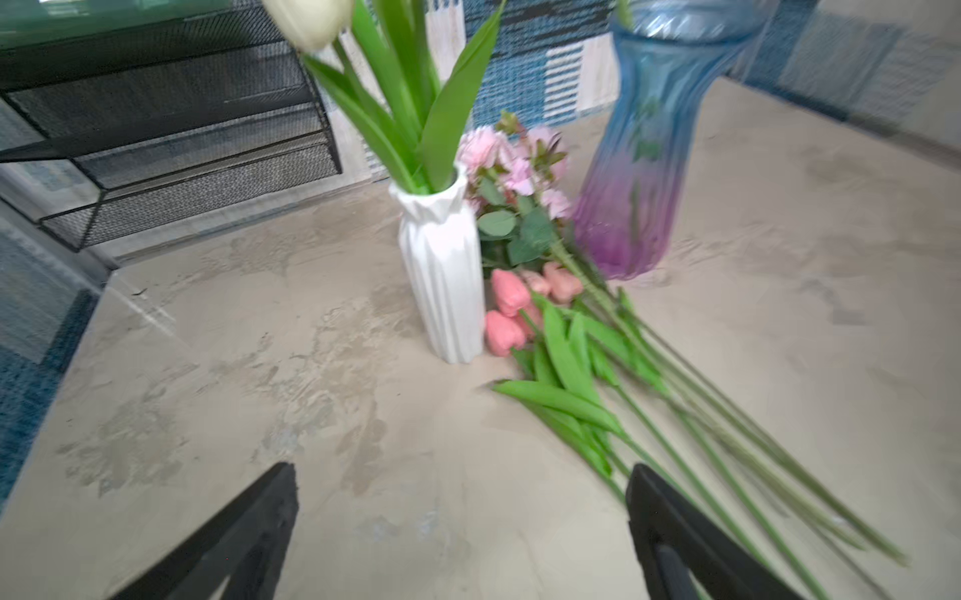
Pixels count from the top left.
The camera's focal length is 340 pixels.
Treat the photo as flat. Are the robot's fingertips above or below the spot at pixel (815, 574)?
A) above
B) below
A
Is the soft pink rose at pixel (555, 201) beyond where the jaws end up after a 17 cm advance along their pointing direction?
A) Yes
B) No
A
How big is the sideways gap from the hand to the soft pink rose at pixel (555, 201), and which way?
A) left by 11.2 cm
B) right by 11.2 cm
B
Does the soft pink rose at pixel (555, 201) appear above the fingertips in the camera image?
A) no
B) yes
B
